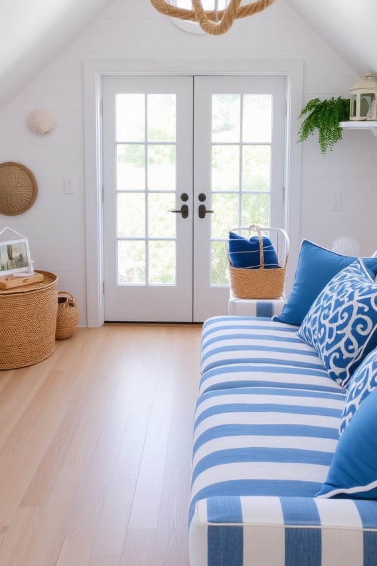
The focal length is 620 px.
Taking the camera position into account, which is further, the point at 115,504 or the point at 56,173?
the point at 56,173

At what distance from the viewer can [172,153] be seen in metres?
4.35

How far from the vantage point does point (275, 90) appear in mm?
4207

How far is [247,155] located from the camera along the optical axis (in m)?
4.32

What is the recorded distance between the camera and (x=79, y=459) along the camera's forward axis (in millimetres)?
2819

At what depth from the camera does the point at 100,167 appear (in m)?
4.34

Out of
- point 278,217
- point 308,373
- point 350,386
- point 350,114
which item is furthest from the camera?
point 278,217

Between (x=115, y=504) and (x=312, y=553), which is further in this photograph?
(x=115, y=504)

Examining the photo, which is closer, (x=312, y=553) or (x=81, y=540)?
(x=312, y=553)

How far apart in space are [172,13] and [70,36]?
2.39m

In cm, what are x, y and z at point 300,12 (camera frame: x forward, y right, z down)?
(392, 74, -178)

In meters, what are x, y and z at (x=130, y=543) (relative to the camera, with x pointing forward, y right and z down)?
(2.29, -0.20, 0.90)

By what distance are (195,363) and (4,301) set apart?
3.96ft

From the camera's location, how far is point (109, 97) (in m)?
4.27

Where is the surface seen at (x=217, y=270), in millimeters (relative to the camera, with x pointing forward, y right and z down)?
(4548, 211, -96)

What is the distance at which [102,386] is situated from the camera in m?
3.58

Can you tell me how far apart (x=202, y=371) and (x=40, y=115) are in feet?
7.77

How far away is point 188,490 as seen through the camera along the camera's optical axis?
261cm

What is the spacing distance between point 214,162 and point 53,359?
5.63 feet

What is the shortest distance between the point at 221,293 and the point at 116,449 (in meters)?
1.88

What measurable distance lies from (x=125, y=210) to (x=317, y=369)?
2337 millimetres

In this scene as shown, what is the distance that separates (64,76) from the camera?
163 inches

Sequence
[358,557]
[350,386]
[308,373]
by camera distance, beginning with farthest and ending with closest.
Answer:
[308,373]
[350,386]
[358,557]
